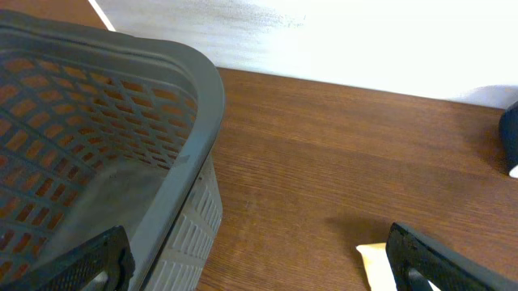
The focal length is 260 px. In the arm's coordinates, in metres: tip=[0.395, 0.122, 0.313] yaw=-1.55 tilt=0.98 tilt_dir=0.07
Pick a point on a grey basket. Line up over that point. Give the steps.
Grey basket: pixel (175, 96)
Going straight down, the gripper lands at: (275, 283)
Gap right in the image ≈ -0.087 m
Gap up in the image ≈ 0.147 m
Image right, in the arm's axes = (cos(yaw), sin(yaw)) = (cos(-1.55), sin(-1.55)) = (0.021, -1.000)
Image up, in the arm's axes = (-sin(yaw), cos(yaw)) = (1.000, 0.021)
Move = gap right × image right + gap up × image up = -0.087 × (0.021, -1.000) + 0.147 × (1.000, 0.021) = (0.145, 0.090) m
Target = tip + move = (0.395, 0.122) + (0.145, 0.090) = (0.540, 0.212) m
Distance to move = √(0.145² + 0.090²) = 0.171 m
Lined up already (within 0.02 m)? 0.171 ≥ 0.02, so no
